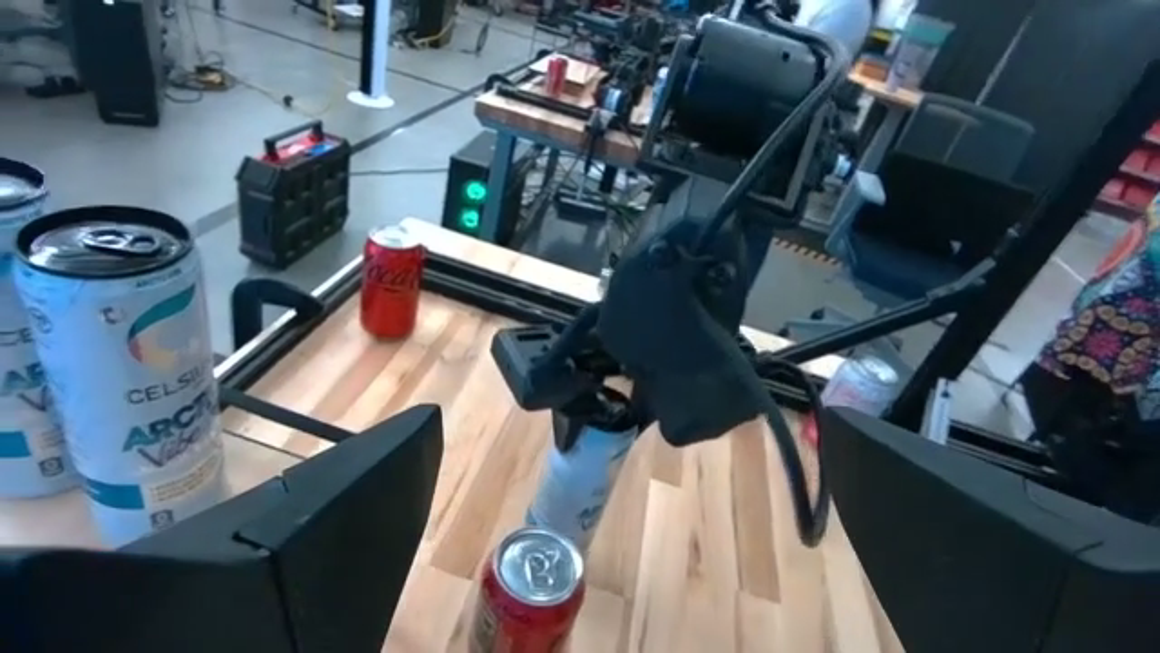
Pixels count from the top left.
If this photo were printed as a transparency, would the red can at (392, 253) appear on the right or left when viewed face-down?
Right.
Splitting the image down the middle, would the left piece hold less or more of the red can at (392, 253) than the right piece?
More.
Comparing closeness to the camera, which of these claims is a mistake: the red can at (392, 253) is nearer or the tall silver printed beverage can at (593, 425) is nearer?
The red can is nearer.
If a horizontal line swept up the image from its bottom edge, which would it touch first, the tall silver printed beverage can at (593, 425) or the red can at (392, 253)?
The tall silver printed beverage can.
For the red can at (392, 253) and the tall silver printed beverage can at (593, 425) to be equally far from the camera by moving only the red can at (392, 253), should the red can at (392, 253) go away from the camera or toward the camera?
Toward the camera.
